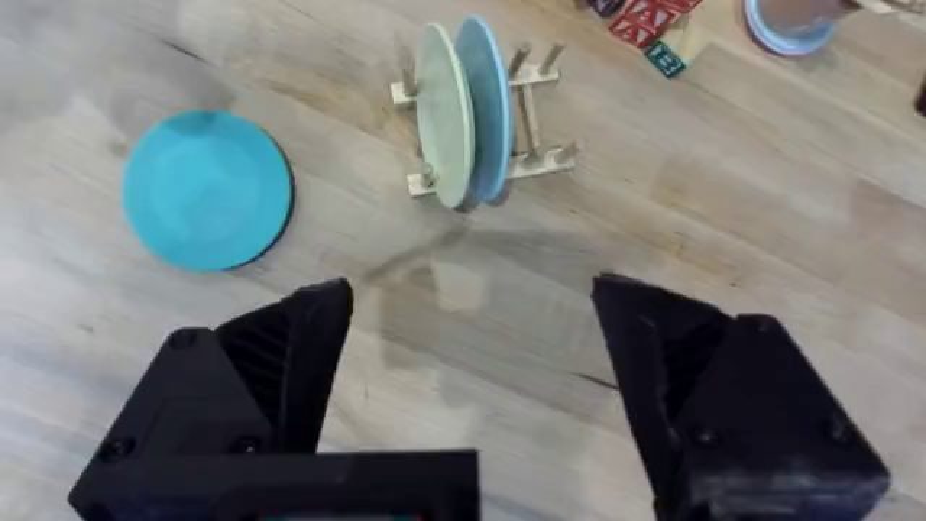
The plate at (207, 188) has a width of 5 inches.
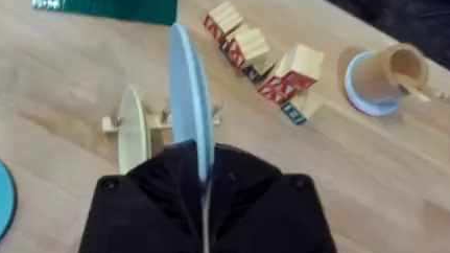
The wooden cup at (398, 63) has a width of 2 inches.
